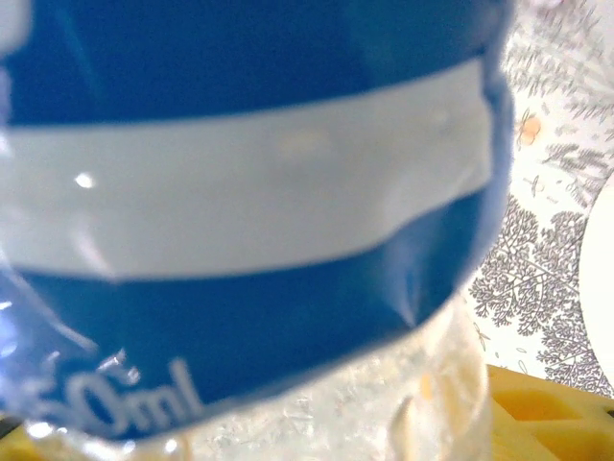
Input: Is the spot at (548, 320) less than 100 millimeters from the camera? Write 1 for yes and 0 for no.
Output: 0
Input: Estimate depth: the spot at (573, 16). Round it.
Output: I'd say 23 centimeters.
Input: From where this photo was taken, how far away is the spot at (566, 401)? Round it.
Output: It's about 6 centimeters away.
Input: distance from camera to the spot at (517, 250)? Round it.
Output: Its depth is about 22 centimeters.
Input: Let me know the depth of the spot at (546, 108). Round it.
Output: Roughly 23 centimeters.
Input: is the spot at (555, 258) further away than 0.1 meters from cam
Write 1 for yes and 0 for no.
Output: 1
